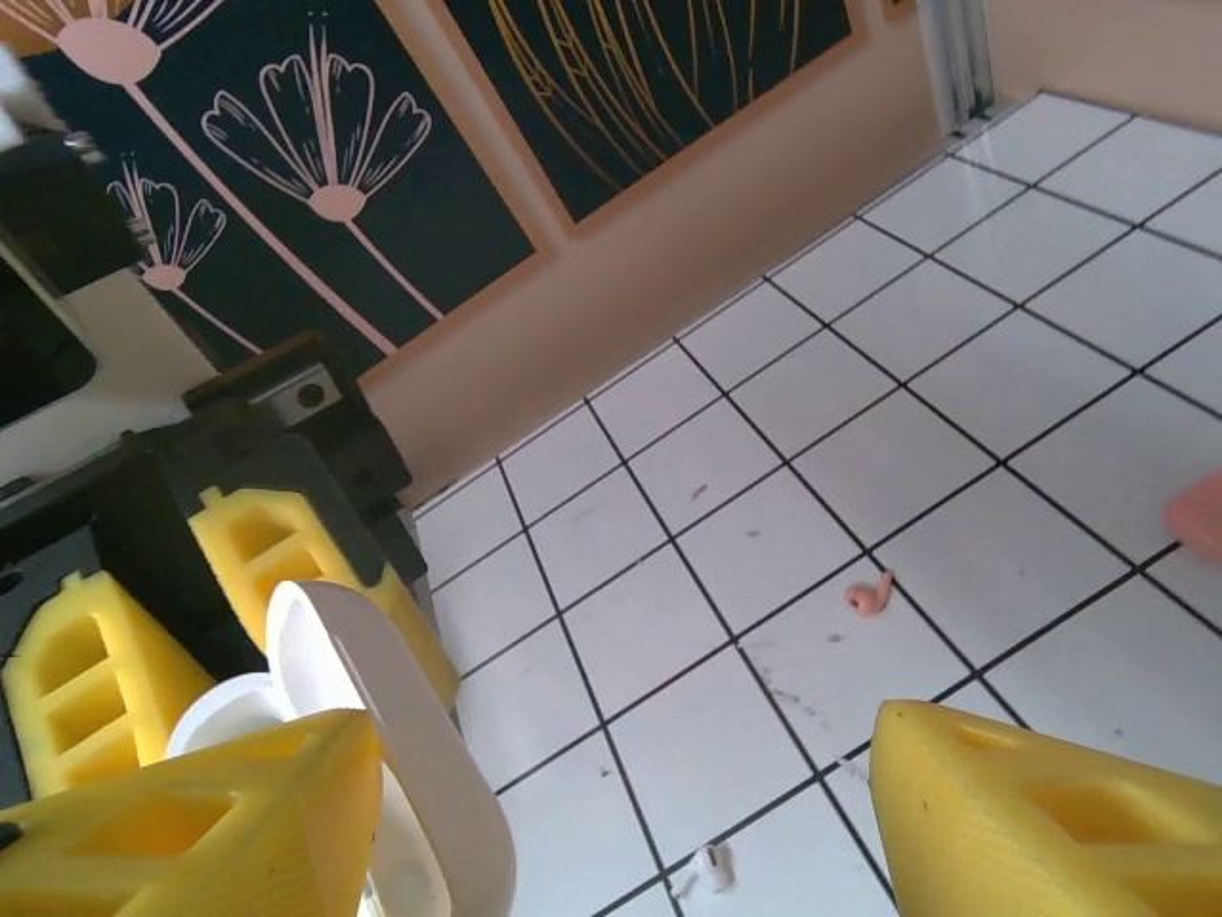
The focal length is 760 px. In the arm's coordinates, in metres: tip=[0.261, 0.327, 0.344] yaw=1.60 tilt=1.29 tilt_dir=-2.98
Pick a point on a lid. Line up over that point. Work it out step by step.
Lid: pixel (394, 755)
Spot straight below the gripper: below the image
Error right in the image: about -0.026 m
Error up in the image: about -0.001 m
Image right, in the arm's axes = (cos(yaw), sin(yaw)) = (cos(1.60), sin(1.60)) = (-0.029, 1.000)
Image up, in the arm's axes = (-sin(yaw), cos(yaw)) = (-1.000, -0.029)
Move = error right * image right + error up * image up = -0.026 * (-0.029, 1.000) + (-0.001) * (-1.000, -0.029) = (0.002, -0.026) m
Target = tip + move = (0.261, 0.327) + (0.002, -0.026) = (0.263, 0.301) m
Length of the move = sqrt(0.002^2 + (-0.026)^2) = 0.026 m
Lined up before the move (within 0.02 m)? 0.026 >= 0.02, so no
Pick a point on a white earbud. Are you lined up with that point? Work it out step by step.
White earbud: pixel (713, 872)
Spot straight below the gripper: below the image
Error right in the image: about -0.097 m
Error up in the image: about 0.089 m
Image right, in the arm's axes = (cos(yaw), sin(yaw)) = (cos(1.60), sin(1.60)) = (-0.029, 1.000)
Image up, in the arm's axes = (-sin(yaw), cos(yaw)) = (-1.000, -0.029)
Move = error right * image right + error up * image up = -0.097 * (-0.029, 1.000) + 0.089 * (-1.000, -0.029) = (-0.086, -0.100) m
Target = tip + move = (0.261, 0.327) + (-0.086, -0.100) = (0.175, 0.227) m
Length of the move = sqrt((-0.086)^2 + (-0.100)^2) = 0.132 m
Lined up (within 0.02 m)? 0.132 >= 0.02, so no
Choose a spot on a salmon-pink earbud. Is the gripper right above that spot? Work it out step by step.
Salmon-pink earbud: pixel (871, 597)
Spot straight below the gripper: below the image
Error right in the image: about 0.019 m
Error up in the image: about 0.223 m
Image right, in the arm's axes = (cos(yaw), sin(yaw)) = (cos(1.60), sin(1.60)) = (-0.029, 1.000)
Image up, in the arm's axes = (-sin(yaw), cos(yaw)) = (-1.000, -0.029)
Move = error right * image right + error up * image up = 0.019 * (-0.029, 1.000) + 0.223 * (-1.000, -0.029) = (-0.224, 0.013) m
Target = tip + move = (0.261, 0.327) + (-0.224, 0.013) = (0.037, 0.340) m
Length of the move = sqrt((-0.224)^2 + 0.013^2) = 0.224 m
Lined up (within 0.02 m)? 0.224 >= 0.02, so no
